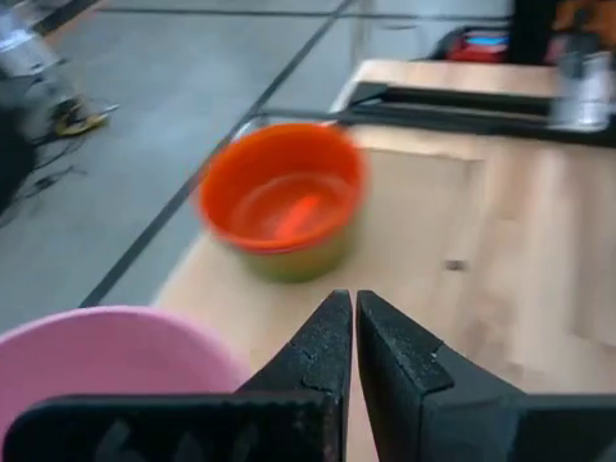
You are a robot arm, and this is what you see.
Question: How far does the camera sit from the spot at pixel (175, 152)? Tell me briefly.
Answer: That's 2.18 m.

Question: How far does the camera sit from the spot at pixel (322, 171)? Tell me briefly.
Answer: Somewhere near 0.33 m.

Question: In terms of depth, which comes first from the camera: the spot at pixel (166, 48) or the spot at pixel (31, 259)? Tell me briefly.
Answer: The spot at pixel (31, 259) is the nearer one.

